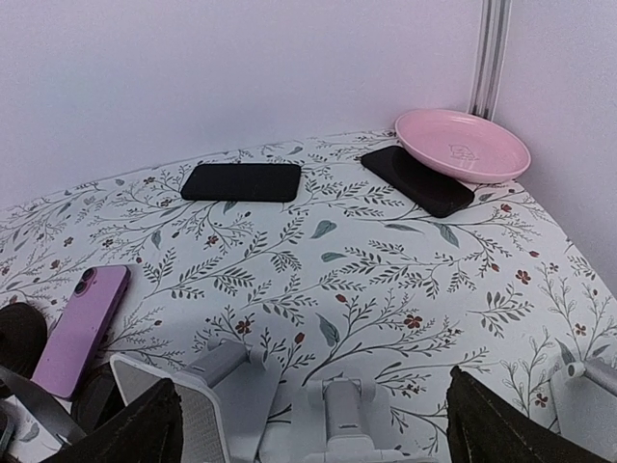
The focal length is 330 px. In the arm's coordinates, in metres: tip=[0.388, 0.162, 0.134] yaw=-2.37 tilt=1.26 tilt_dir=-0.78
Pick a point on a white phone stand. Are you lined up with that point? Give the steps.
White phone stand: pixel (210, 395)
Spot straight below the gripper: (323, 435)
Error right in the picture ≈ -0.046 m
Error up in the picture ≈ 0.010 m
Picture right, in the arm's axes = (cos(yaw), sin(yaw)) = (cos(-2.37), sin(-2.37)) = (-0.717, -0.697)
Picture up, in the arm's axes = (-sin(yaw), cos(yaw)) = (0.697, -0.717)
Move = error right × picture right + error up × picture up = -0.046 × (-0.717, -0.697) + 0.010 × (0.697, -0.717) = (0.040, 0.025) m
Target = tip + move = (0.388, 0.162) + (0.040, 0.025) = (0.428, 0.187) m
Distance to move = √(0.040² + 0.025²) = 0.047 m
Lined up (within 0.02 m)? 0.047 ≥ 0.02, so no
